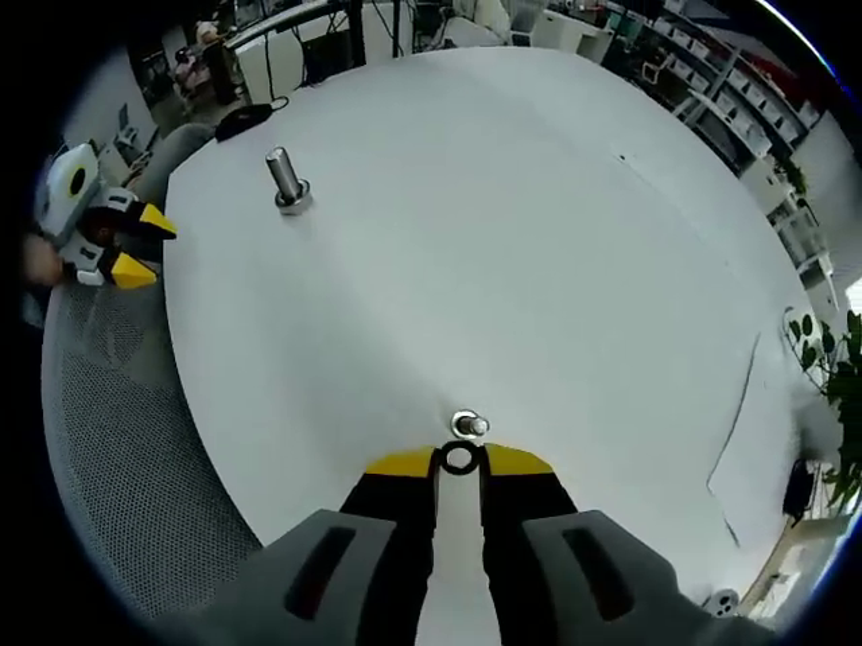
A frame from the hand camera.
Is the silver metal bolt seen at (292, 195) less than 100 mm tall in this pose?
yep

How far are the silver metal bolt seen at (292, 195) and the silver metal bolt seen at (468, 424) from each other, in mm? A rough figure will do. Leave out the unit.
244

